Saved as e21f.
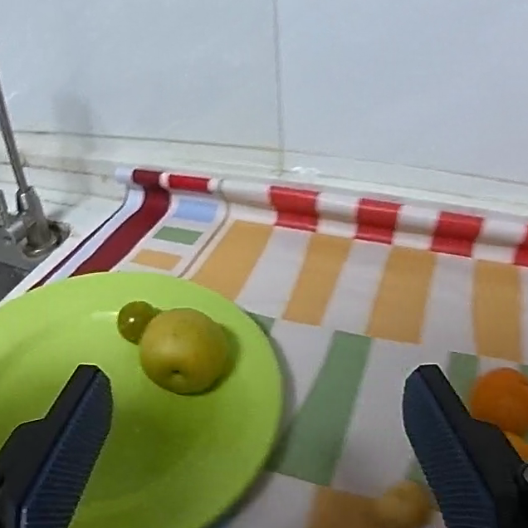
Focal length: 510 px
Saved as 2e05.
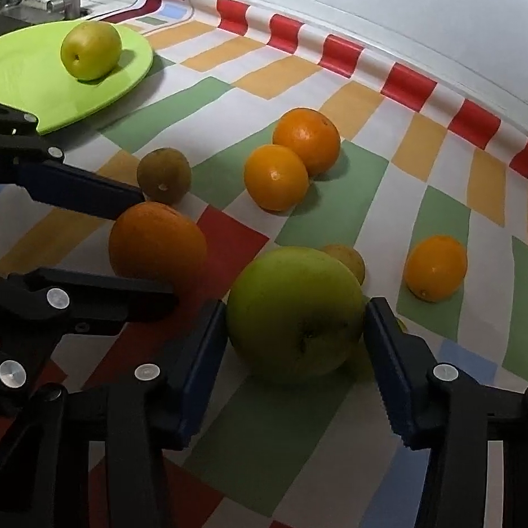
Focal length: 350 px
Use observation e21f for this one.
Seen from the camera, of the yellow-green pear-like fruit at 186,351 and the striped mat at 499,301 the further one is the striped mat.
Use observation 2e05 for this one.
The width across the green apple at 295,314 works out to 4 cm.
